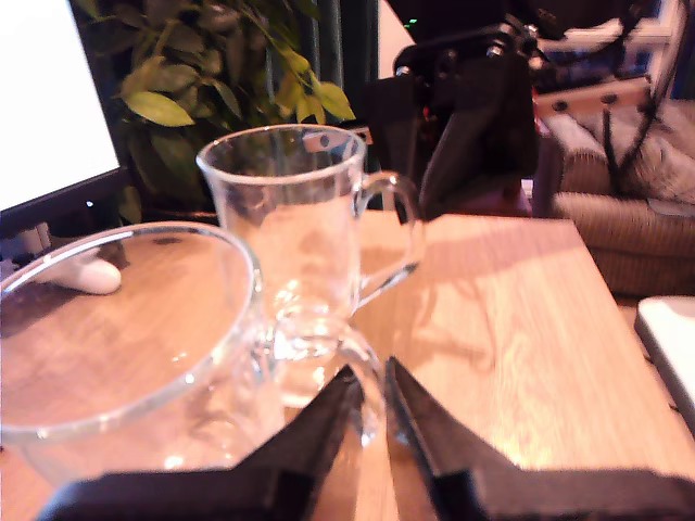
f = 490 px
> Along the viewing direction, how far away is point (323, 93)? Measure in inches. Leave out the unit.
25.0
> Distance of point (73, 138) from camera < 8.7 inches?
no
> What is the direct line distance between point (668, 227) and point (73, 138)? Measure in inches. Leave out the unit.
86.2
> Find the distance between point (624, 239) and the camera. Measure in inches. Leave out the unit.
80.9
> Depth-wise, point (211, 111) or point (668, 227): which comes first?
point (211, 111)
> How far does point (456, 460) lie from the point of view of this shot? Measure in inches. Leave out the unit.
3.2
